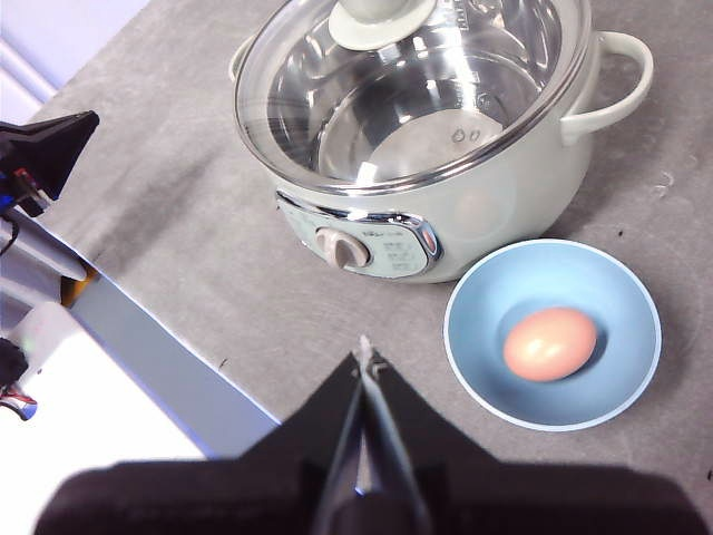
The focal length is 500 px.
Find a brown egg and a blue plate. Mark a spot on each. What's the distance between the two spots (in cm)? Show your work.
Brown egg: at (549, 342), depth ≈ 31.2 cm
Blue plate: at (489, 357), depth ≈ 34.3 cm
Offset in the image plane ≈ 3.3 cm
Depth offset = 34.3 - 31.2 = 3.1 cm
Distance = √(offset in the image plane² + depth offset²) = √(3.3² + 3.1²) = 4.5 cm
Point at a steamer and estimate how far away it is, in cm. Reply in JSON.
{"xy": [523, 177], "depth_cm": 30.0}
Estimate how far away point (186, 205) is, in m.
0.538
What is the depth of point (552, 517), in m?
0.053
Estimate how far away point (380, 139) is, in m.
0.443
